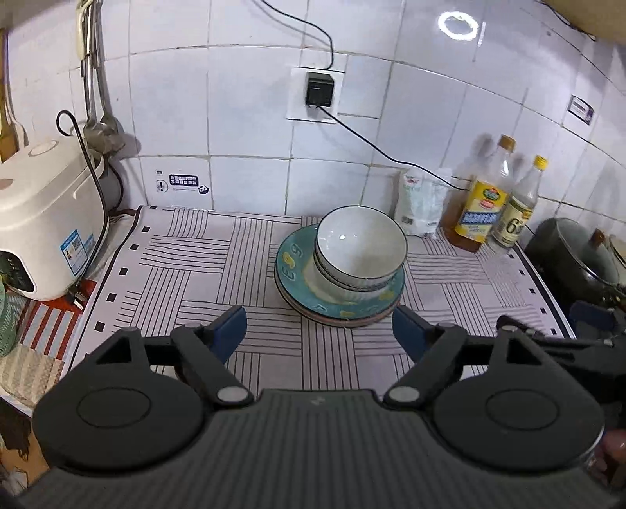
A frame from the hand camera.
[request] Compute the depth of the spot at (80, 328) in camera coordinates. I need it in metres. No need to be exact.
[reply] The depth is 0.33 metres.
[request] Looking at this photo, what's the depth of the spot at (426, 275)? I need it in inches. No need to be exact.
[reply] 21 inches or so.
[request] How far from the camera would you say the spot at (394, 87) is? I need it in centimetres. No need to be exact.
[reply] It's roughly 44 centimetres from the lens.
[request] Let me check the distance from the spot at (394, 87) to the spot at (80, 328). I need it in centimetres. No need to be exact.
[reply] I'd say 65 centimetres.
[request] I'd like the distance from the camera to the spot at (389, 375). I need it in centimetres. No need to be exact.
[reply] About 37 centimetres.
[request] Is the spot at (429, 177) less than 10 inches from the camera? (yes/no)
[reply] no
